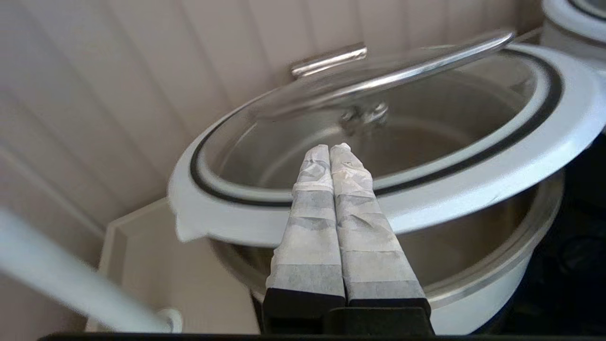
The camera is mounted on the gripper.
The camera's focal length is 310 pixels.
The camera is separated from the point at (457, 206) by 139 millimeters.
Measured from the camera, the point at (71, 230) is 471 millimeters away.
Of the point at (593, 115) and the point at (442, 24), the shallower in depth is the point at (593, 115).
